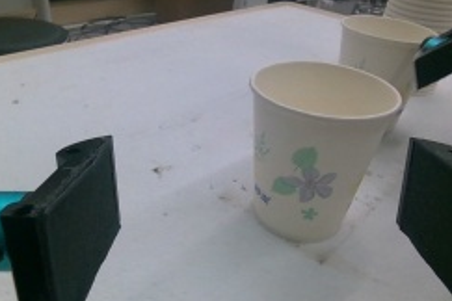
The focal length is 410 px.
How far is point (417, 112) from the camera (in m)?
0.379
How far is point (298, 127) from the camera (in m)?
0.183
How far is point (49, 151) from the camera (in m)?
0.278
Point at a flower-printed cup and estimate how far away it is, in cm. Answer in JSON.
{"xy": [322, 149], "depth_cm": 18.5}
